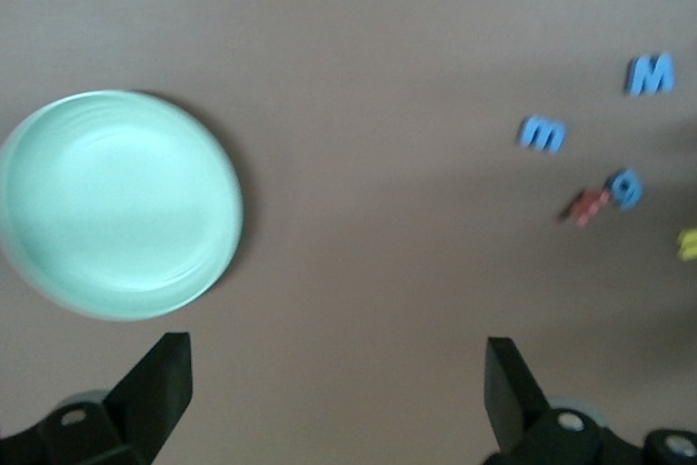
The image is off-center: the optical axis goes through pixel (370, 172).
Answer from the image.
Q1. Please provide the camera-relative position of the blue letter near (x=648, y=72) as an (x, y, z) triple in mm, using the convention x right, y up, z backward.
A1. (247, 88, -442)

